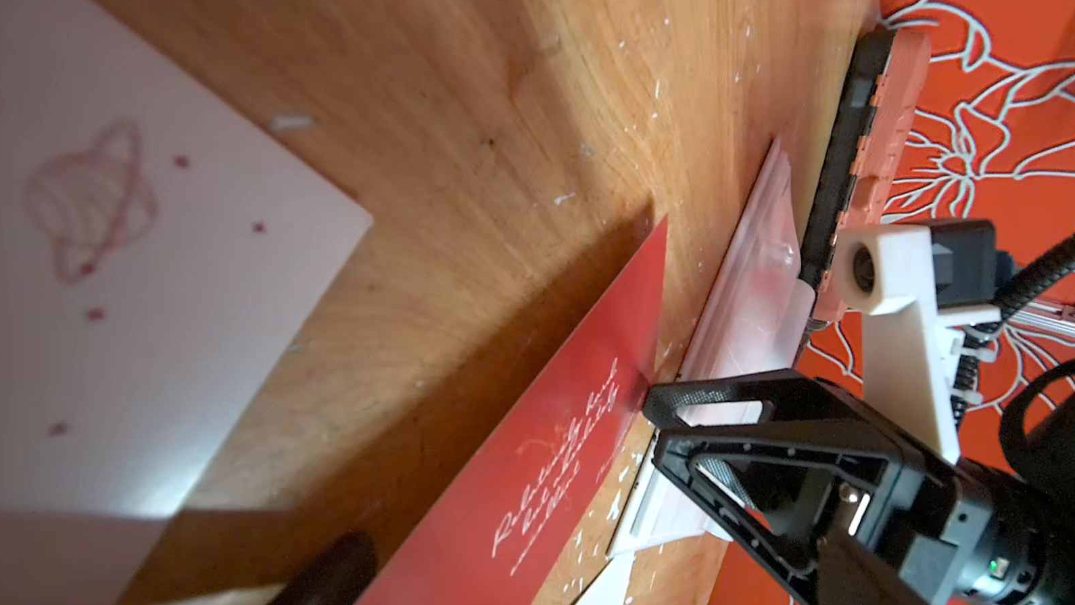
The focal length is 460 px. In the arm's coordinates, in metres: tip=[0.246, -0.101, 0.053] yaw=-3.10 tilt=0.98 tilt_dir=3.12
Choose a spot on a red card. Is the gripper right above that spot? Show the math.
Red card: pixel (543, 474)
Where the gripper would land: (483, 479)
Offset right in the picture ≈ 0.022 m
Offset up in the picture ≈ -0.019 m
Picture right, in the arm's axes = (cos(yaw), sin(yaw)) = (cos(-3.10), sin(-3.10)) = (-0.999, -0.042)
Picture up, in the arm's axes = (-sin(yaw), cos(yaw)) = (0.042, -0.999)
Move = offset right × picture right + offset up × picture up = 0.022 × (-0.999, -0.042) + (-0.019) × (0.042, -0.999) = (-0.023, 0.018) m
Goal = tip + move = (0.246, -0.101) + (-0.023, 0.018) = (0.223, -0.083) m
Distance to move = √((-0.023)² + 0.018²) = 0.029 m
Lined up (within 0.02 m)? 0.029 ≥ 0.02, so no
